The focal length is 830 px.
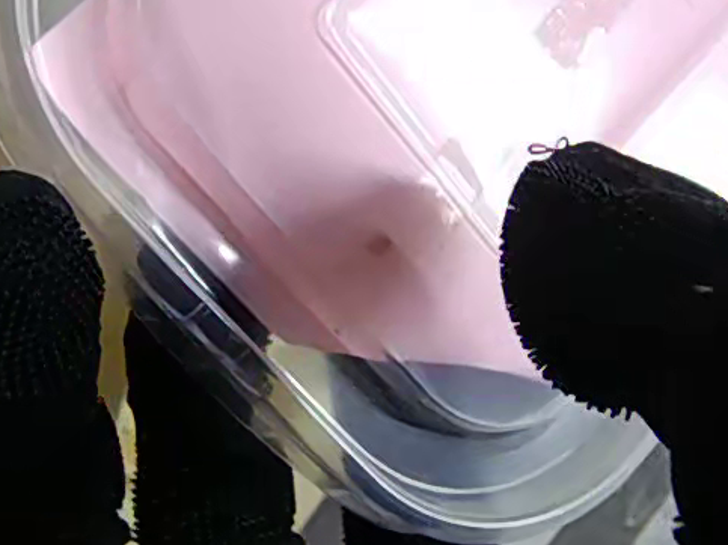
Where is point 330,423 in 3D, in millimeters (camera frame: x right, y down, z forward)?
(-5, 21, 115)

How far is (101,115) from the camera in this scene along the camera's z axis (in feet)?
0.346

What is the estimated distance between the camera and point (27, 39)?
0.101m

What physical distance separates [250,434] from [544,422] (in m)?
0.046

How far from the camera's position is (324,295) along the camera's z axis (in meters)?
0.114

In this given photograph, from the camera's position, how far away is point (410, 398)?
0.393ft

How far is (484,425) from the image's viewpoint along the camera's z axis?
0.411 ft

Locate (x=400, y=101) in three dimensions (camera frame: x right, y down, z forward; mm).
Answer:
(5, -24, 117)

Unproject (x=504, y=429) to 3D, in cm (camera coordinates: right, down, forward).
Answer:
(2.1, 2.3, 12.7)

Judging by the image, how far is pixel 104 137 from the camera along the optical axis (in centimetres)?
10.6

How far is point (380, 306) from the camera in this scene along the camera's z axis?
0.382ft

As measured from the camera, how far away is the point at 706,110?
0.457 ft

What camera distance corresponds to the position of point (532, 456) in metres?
0.130
